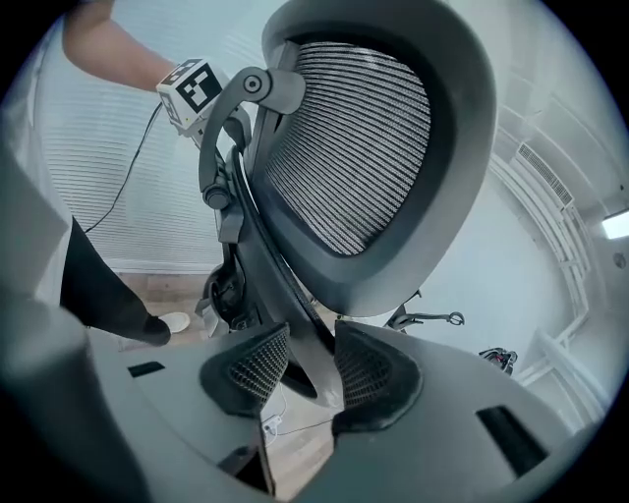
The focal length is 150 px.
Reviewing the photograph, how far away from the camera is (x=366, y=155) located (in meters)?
0.10

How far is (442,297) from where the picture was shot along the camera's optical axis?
5.361ft

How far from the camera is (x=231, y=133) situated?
8.53 inches

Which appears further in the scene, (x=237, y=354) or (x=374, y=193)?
(x=374, y=193)

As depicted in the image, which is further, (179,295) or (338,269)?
(179,295)

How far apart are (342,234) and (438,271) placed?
241.8 centimetres

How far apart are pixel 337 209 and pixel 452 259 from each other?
245.1cm

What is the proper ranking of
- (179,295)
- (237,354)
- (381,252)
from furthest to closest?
(179,295)
(381,252)
(237,354)

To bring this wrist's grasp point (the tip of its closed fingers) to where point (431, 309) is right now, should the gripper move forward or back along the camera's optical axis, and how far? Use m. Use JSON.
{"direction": "forward", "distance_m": 1.583}

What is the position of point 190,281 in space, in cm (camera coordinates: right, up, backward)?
(-86.2, -22.4, -83.4)

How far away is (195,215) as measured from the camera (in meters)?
0.68

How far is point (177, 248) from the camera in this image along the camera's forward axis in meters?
0.72

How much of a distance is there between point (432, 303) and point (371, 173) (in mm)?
2422

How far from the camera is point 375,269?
0.339 ft

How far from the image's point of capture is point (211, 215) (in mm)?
728

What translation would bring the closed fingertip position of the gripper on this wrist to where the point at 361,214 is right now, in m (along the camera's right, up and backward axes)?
(0.043, 0.080, -0.005)

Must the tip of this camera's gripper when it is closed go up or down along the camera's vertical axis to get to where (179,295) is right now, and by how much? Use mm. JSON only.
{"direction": "down", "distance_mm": 247}

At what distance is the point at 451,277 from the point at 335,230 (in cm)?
242.3

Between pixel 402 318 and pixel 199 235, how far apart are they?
2.00 metres

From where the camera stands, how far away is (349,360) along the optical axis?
91mm

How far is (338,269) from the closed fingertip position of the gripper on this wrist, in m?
0.05

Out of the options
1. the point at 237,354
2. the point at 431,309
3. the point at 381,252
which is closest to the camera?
the point at 237,354

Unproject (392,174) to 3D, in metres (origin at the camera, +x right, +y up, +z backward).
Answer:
(0.058, 0.056, -0.098)

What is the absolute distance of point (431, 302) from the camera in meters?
1.72

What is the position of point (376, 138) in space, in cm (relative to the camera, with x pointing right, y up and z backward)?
(5.0, 9.0, -9.8)

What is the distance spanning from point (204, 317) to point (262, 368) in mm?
373
